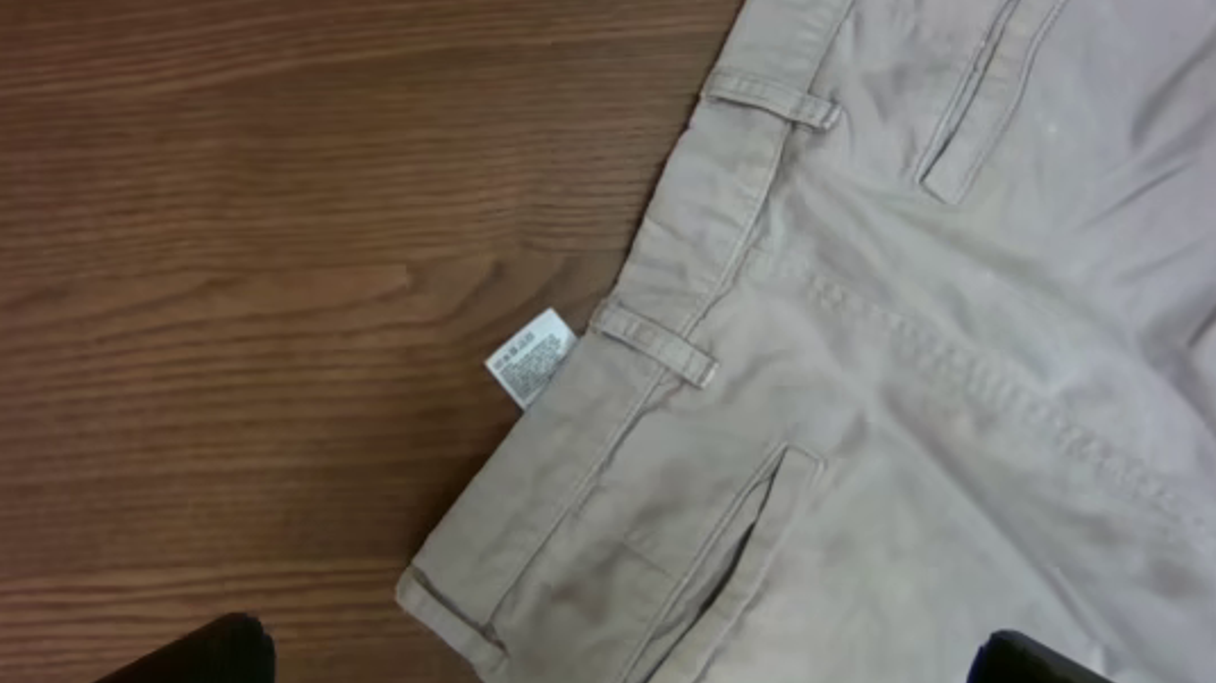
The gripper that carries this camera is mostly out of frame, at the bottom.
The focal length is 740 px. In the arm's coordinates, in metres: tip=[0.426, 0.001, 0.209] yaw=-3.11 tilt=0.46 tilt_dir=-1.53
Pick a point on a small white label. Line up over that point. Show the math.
Small white label: pixel (525, 361)
Going straight down, the gripper lands at: (623, 480)
Offset right in the image ≈ -0.041 m
Offset up in the image ≈ 0.049 m
Image right, in the arm's axes = (cos(yaw), sin(yaw)) = (cos(-3.11), sin(-3.11)) = (-1.000, -0.032)
Image up, in the arm's axes = (-sin(yaw), cos(yaw)) = (0.032, -1.000)
Move = offset right × image right + offset up × image up = -0.041 × (-1.000, -0.032) + 0.049 × (0.032, -1.000) = (0.043, -0.048) m
Goal = tip + move = (0.426, 0.001) + (0.043, -0.048) = (0.469, -0.047) m
Length of the move = √(0.043² + (-0.048)²) = 0.064 m
Lined up to begin with (within 0.02 m)? 0.064 ≥ 0.02, so no
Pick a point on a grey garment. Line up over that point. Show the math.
Grey garment: pixel (938, 414)
Going straight down, the gripper lands at: (623, 480)
Offset right in the image ≈ 0.132 m
Offset up in the image ≈ 0.031 m
Image right, in the arm's axes = (cos(yaw), sin(yaw)) = (cos(-3.11), sin(-3.11)) = (-1.000, -0.032)
Image up, in the arm's axes = (-sin(yaw), cos(yaw)) = (0.032, -1.000)
Move = offset right × image right + offset up × image up = 0.132 × (-1.000, -0.032) + 0.031 × (0.032, -1.000) = (-0.131, -0.035) m
Goal = tip + move = (0.426, 0.001) + (-0.131, -0.035) = (0.295, -0.034) m
Length of the move = √((-0.131)² + (-0.035)²) = 0.136 m
Lined up to begin with (within 0.02 m)? 0.136 ≥ 0.02, so no
